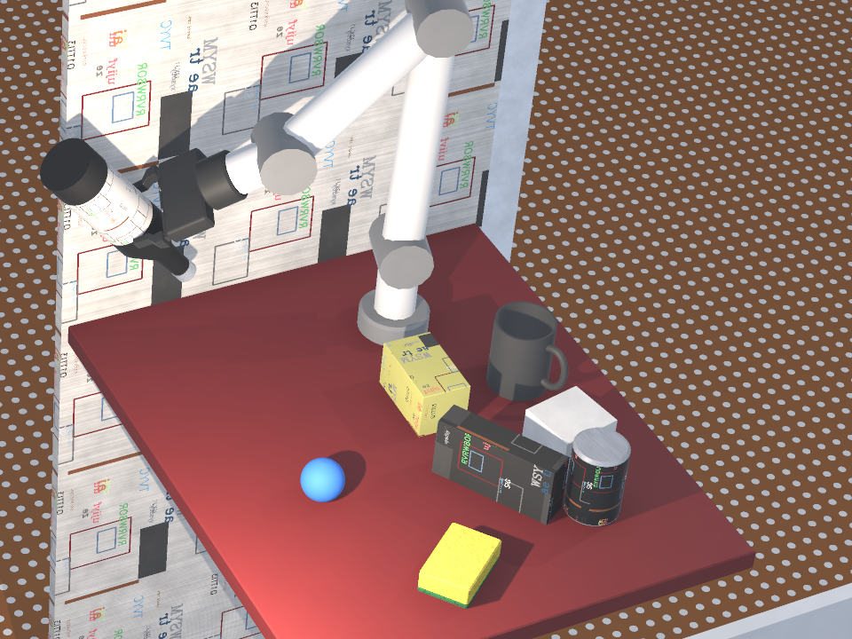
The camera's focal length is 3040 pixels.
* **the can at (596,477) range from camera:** 12.5ft
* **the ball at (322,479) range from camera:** 12.6ft
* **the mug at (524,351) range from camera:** 13.1ft
